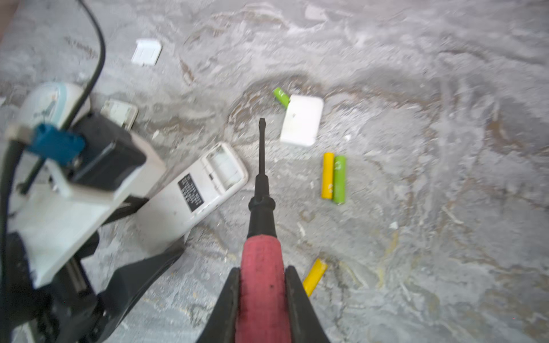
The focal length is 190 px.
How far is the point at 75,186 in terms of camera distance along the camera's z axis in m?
0.10

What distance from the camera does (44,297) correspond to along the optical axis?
11.7 cm

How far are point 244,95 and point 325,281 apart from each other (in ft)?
0.68

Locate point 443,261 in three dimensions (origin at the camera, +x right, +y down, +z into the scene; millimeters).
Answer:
(148, 71, 155)

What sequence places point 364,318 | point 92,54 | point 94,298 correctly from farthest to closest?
point 92,54
point 364,318
point 94,298

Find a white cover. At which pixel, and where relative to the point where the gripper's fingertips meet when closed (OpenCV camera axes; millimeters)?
(303, 120), offset (46, -97, 107)

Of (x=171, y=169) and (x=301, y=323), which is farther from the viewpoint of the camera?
(x=171, y=169)

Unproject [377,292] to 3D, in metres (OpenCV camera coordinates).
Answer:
(0.098, 0.098, 0.160)

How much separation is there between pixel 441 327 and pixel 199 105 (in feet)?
1.02

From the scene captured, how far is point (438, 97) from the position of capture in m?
0.19

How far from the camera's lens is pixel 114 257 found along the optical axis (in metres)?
0.23

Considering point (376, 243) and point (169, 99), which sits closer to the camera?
point (376, 243)

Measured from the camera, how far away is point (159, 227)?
207mm

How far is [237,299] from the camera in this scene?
0.07m

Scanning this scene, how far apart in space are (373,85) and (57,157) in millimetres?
257

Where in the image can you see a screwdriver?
(261, 207)

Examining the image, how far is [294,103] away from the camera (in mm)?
209

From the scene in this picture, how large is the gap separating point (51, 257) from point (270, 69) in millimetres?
247

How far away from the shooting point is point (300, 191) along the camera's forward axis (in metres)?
0.20
